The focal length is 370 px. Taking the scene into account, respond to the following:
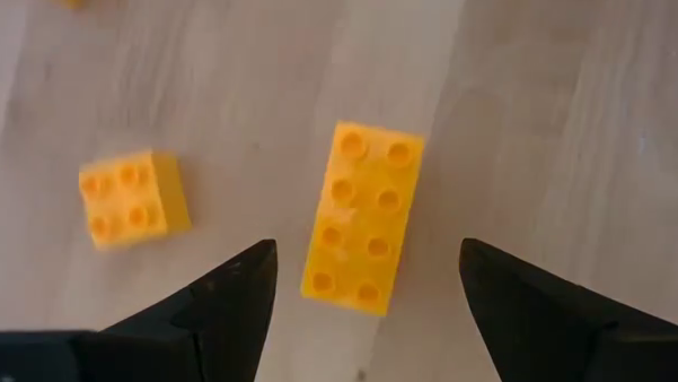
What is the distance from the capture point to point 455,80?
0.510ft

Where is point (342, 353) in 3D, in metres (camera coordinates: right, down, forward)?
(0.001, 0.072, 0.160)

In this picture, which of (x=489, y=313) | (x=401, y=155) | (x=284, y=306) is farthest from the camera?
(x=284, y=306)

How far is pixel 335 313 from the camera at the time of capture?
0.160 meters

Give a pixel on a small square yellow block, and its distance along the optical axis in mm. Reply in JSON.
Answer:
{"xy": [132, 199], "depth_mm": 152}

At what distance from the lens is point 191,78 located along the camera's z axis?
0.168 metres

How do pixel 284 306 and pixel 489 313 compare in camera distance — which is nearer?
pixel 489 313

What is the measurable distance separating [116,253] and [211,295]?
0.426ft

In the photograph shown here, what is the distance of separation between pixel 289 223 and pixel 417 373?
0.086 metres

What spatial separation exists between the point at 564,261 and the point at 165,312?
151 millimetres

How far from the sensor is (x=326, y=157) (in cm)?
16.1

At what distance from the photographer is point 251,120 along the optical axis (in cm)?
16.5

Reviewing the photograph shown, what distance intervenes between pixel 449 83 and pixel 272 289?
11.2 cm

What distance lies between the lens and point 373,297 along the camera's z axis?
138 millimetres

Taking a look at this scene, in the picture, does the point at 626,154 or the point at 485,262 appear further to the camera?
the point at 626,154

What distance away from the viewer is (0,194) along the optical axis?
0.585 feet

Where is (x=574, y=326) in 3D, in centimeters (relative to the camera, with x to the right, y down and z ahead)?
(4.0, 2.3, 6.2)

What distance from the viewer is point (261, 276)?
3.49 inches

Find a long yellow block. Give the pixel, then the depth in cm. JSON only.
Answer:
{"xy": [366, 217], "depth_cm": 13.9}
